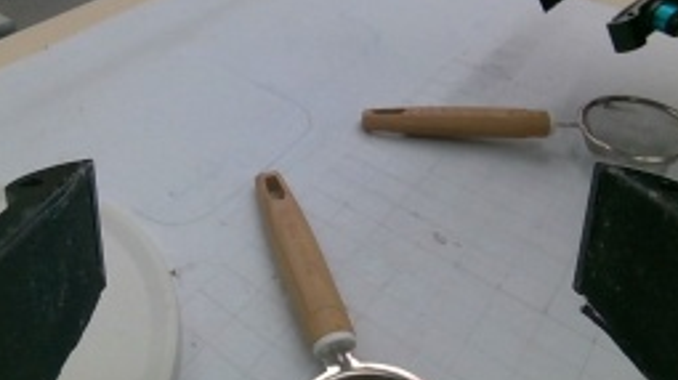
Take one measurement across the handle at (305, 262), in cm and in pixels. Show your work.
Actual size: about 2.2 cm
Edge pixels: (281, 273), (323, 255)
Apparent size = sqrt((323 - 281)^2 + (273 - 255)^2) = 46 px
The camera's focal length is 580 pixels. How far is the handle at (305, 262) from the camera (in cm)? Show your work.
Distance from the camera = focal length * actual size / apparent size = 580 * 2.2 / 46 = 27.7 cm
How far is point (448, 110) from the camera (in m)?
0.382
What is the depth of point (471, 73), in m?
0.456
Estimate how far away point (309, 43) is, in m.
0.482
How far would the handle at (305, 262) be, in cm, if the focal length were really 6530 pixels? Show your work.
Distance from the camera = focal length * actual size / apparent size = 6530 * 2.2 / 46 = 312.3 cm
